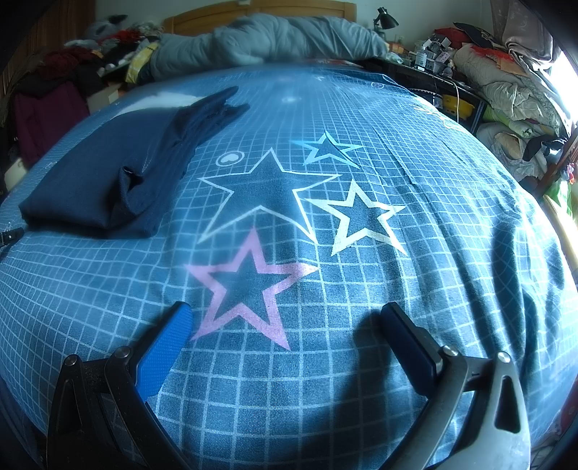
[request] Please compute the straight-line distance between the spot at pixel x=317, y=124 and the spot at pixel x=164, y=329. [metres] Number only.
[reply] 0.271
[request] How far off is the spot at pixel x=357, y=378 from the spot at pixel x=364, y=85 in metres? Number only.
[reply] 0.673
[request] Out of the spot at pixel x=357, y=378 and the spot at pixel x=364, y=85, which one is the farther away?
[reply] spot at pixel x=364, y=85
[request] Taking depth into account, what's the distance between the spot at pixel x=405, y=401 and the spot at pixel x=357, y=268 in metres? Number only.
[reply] 0.078
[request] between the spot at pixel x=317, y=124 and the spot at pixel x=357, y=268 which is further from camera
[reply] spot at pixel x=317, y=124
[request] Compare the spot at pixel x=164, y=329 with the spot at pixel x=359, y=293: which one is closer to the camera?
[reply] spot at pixel x=164, y=329
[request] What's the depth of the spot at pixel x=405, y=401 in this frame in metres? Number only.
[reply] 0.073
